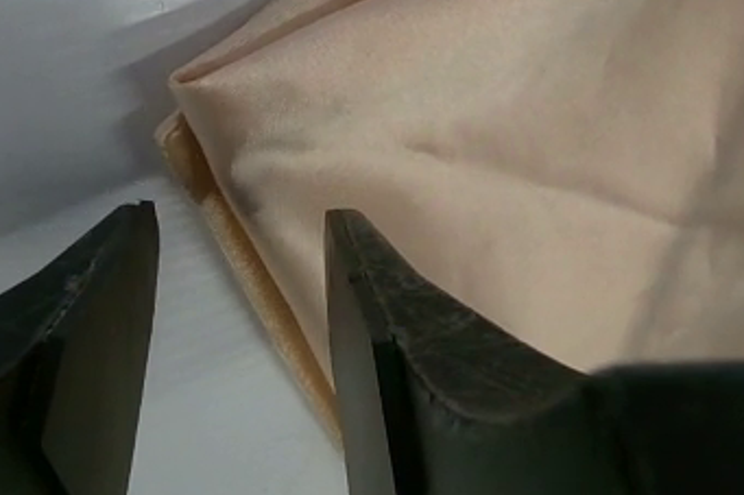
(1) Depth reading at the cloth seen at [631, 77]?
[A] 0.22 m
[B] 0.10 m
[C] 0.07 m
[D] 0.15 m
Solution: [A]
(2) Is the cloth positioned to the left or right of the gripper in this frame?
[A] left
[B] right
Solution: [B]
